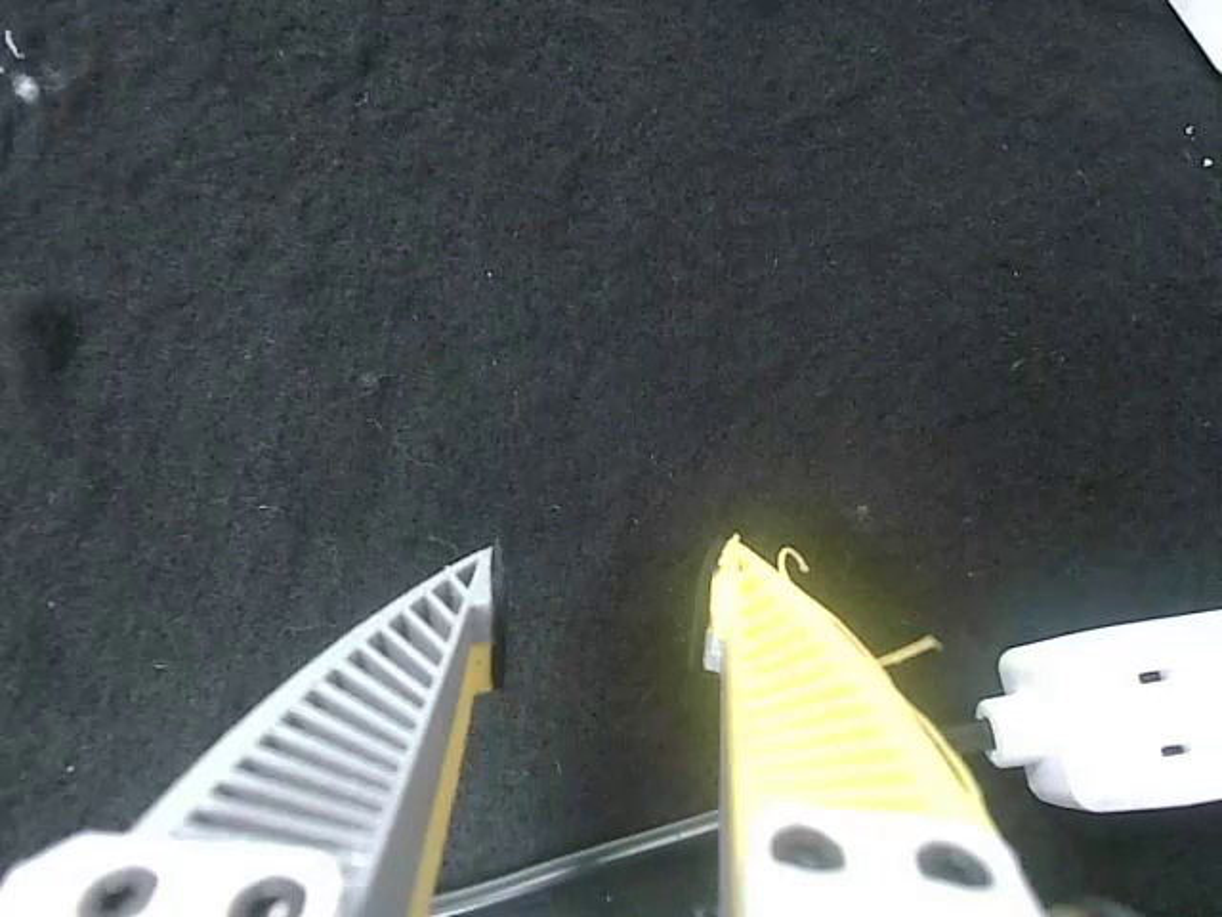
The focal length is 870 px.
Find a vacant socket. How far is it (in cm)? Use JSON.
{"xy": [1121, 703], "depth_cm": 14.4}
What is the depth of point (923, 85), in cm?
20.4
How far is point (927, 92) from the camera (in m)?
0.203
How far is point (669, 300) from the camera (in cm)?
18.7
